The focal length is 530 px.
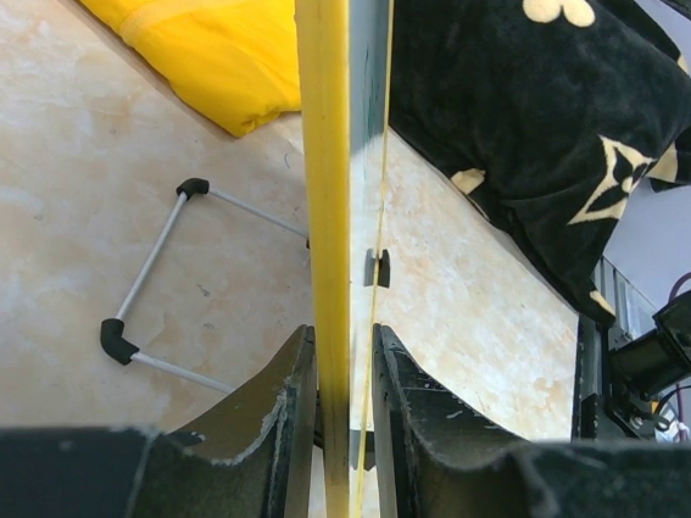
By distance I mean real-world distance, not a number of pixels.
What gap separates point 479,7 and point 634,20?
0.777ft

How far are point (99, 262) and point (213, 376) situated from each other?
9.0 centimetres

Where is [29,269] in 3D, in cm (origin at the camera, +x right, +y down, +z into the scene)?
(-16.2, 0.6, 26.7)

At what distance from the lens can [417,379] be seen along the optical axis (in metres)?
0.11

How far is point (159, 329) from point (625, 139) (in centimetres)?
57.5

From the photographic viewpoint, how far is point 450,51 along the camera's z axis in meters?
0.61

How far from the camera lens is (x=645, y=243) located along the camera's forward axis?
85.1 centimetres

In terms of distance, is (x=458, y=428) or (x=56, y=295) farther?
(x=56, y=295)

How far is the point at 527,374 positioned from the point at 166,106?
398 mm

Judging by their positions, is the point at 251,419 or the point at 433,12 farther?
the point at 433,12

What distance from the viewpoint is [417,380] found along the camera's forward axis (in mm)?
106

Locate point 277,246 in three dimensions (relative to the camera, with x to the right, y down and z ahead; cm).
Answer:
(-5.1, -0.9, 39.6)

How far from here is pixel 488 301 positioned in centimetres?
54.1

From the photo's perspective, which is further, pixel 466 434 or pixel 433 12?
pixel 433 12

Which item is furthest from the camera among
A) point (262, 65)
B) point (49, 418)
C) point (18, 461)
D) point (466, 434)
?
point (262, 65)

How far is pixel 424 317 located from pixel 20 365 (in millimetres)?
306

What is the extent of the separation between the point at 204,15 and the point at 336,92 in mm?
437

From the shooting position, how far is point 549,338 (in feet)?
1.88

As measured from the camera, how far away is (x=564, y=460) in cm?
3.8

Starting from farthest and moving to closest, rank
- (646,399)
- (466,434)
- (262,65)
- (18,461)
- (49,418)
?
1. (646,399)
2. (262,65)
3. (49,418)
4. (466,434)
5. (18,461)

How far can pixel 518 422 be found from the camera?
0.44 meters

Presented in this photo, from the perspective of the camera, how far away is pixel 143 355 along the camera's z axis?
0.27m

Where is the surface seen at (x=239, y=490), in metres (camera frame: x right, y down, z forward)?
(-0.013, 0.028, 0.063)
